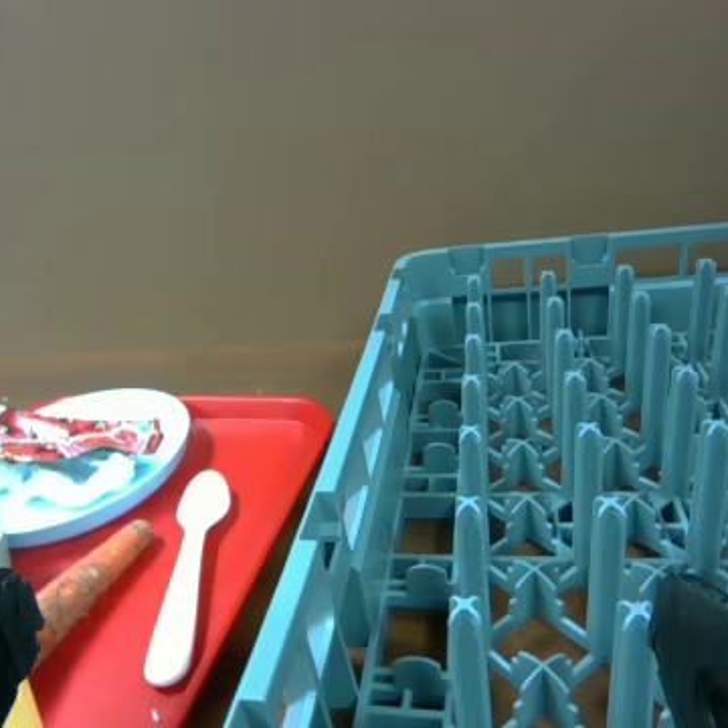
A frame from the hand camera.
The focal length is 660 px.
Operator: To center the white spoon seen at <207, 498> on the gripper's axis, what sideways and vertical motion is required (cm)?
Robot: 8.9 cm left / 18.7 cm down
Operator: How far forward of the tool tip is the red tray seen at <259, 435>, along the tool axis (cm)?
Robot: 36.4 cm
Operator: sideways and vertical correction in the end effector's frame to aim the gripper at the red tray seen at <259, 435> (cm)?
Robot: 6.5 cm left / 19.0 cm down
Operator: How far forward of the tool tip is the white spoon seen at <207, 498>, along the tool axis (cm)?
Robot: 27.9 cm
